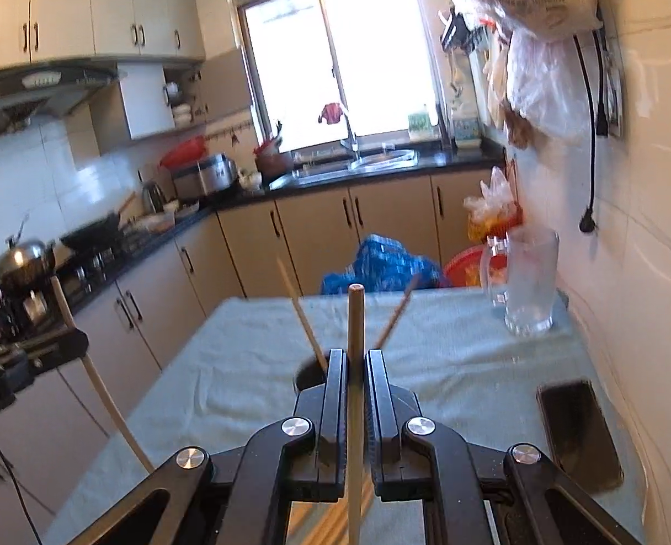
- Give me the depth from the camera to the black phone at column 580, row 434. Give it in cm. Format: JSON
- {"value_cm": 27}
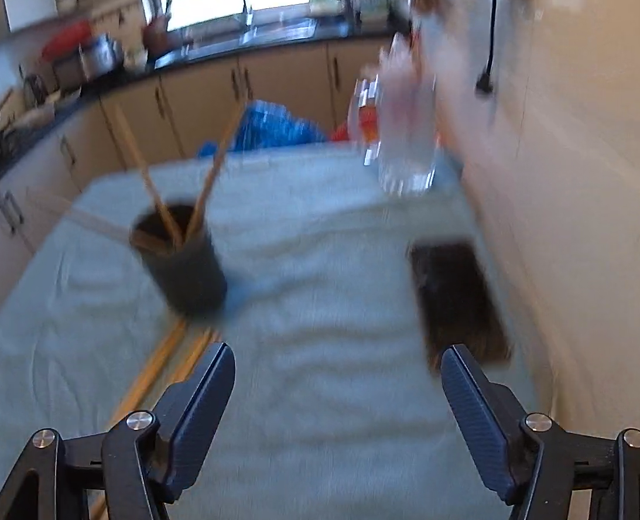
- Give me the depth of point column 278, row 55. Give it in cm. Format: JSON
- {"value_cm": 127}
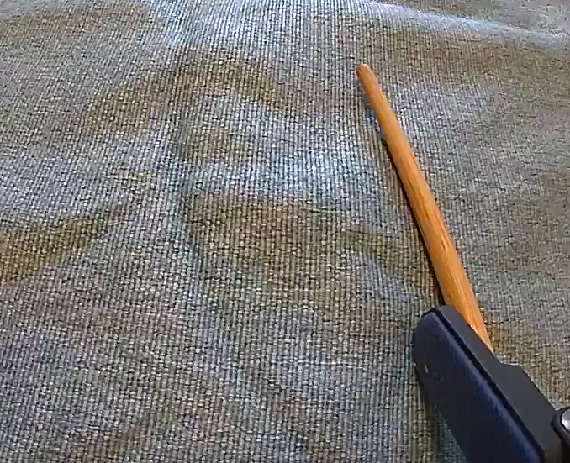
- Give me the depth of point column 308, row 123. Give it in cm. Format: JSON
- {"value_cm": 15}
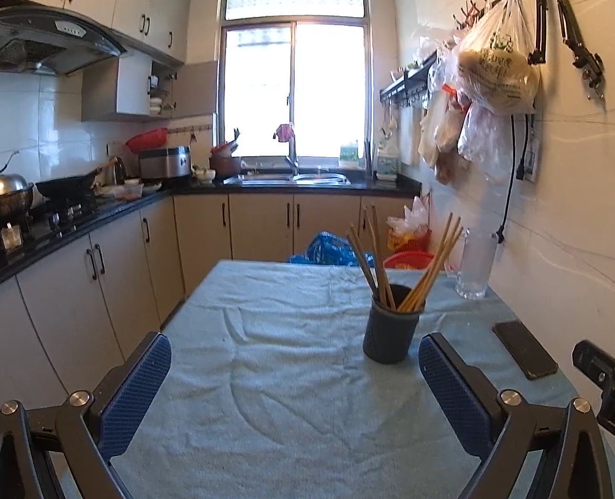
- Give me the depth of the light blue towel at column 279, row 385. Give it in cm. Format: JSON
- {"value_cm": 37}
